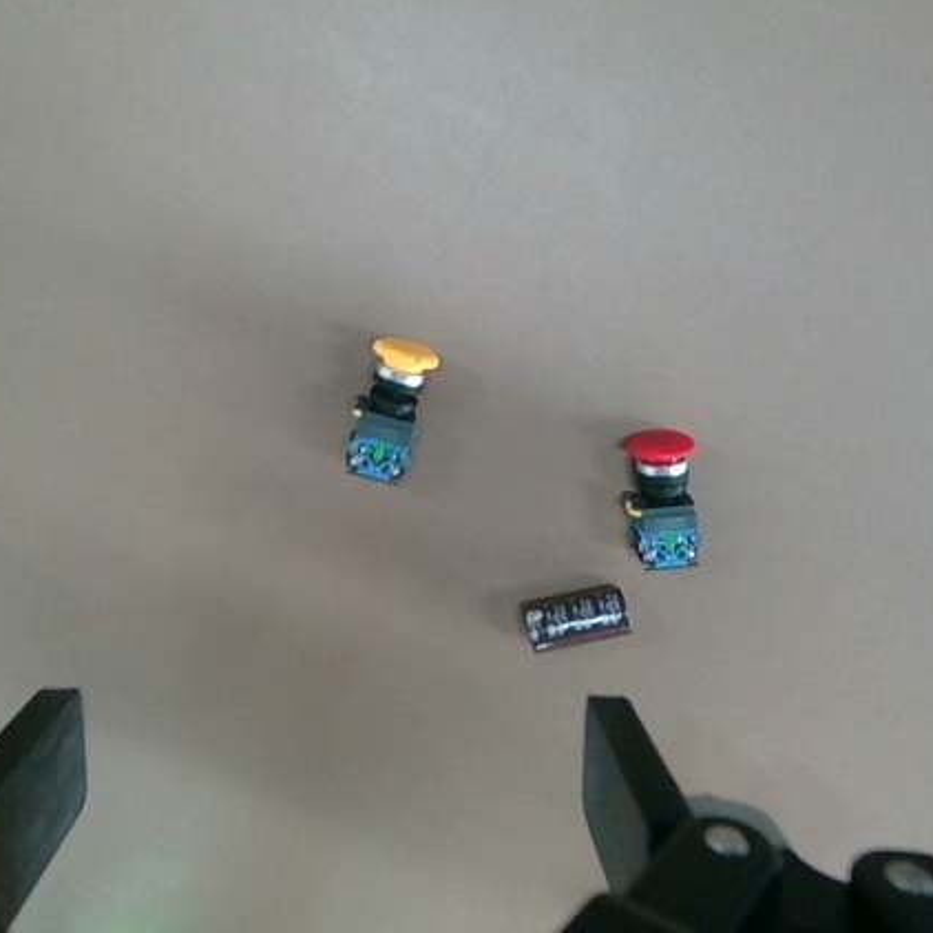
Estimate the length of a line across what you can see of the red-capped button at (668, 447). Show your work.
True span ≈ 3.8 cm
Edge pixels: (626, 447), (695, 447)
Span in pixels = 695 - 626 = 69 px
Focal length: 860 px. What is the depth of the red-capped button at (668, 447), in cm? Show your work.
Depth = focal length × true span / span in pixels = 860 × 3.8 / 69 = 47.4 cm
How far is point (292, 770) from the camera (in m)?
0.578
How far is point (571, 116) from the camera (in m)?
0.476
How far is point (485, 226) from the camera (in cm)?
49.2
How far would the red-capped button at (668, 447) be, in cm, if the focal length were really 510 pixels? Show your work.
Depth = focal length × true span / span in pixels = 510 × 3.8 / 69 = 28.1 cm
